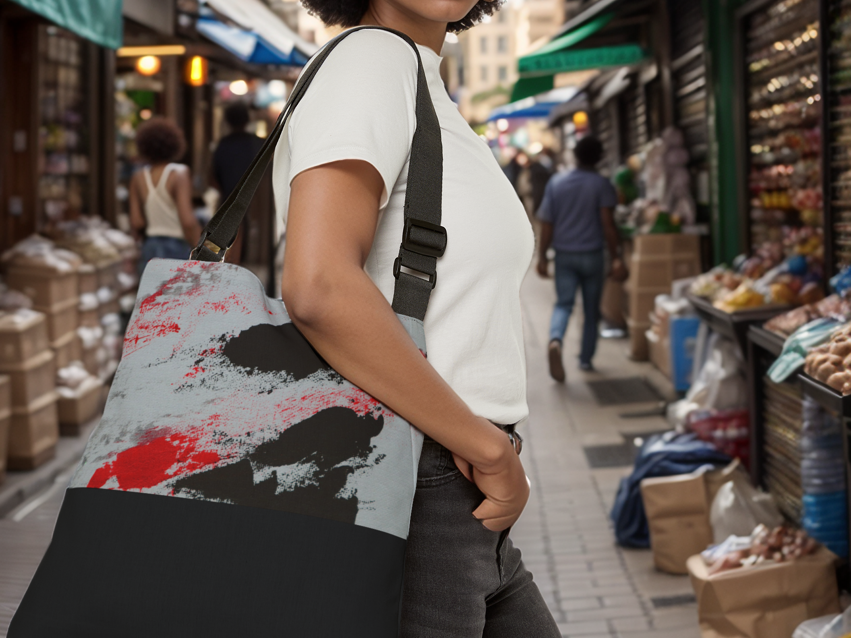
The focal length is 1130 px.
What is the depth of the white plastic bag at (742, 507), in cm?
450.4
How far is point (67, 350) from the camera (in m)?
7.824
